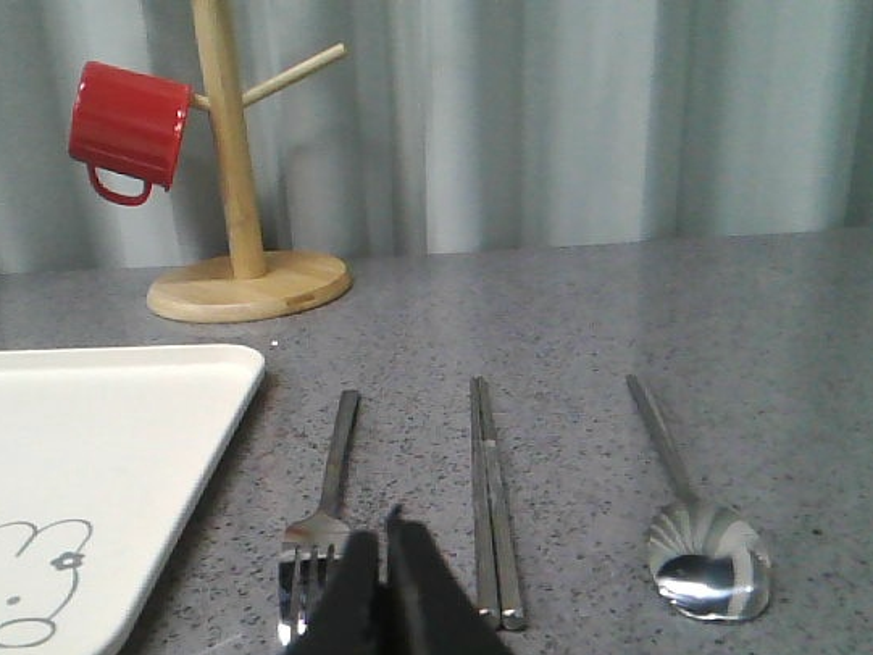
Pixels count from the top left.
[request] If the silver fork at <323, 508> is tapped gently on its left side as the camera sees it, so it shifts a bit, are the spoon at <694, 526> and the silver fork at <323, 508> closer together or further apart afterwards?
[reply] closer together
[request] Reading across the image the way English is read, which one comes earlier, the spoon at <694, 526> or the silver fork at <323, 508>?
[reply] the silver fork
